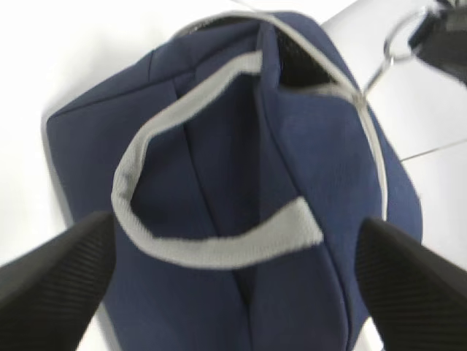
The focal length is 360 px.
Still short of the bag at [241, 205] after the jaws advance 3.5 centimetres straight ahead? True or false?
True
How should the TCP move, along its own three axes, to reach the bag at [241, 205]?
0.2 centimetres to the right, 2.6 centimetres down and 8.7 centimetres forward
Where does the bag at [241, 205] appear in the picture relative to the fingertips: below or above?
Above
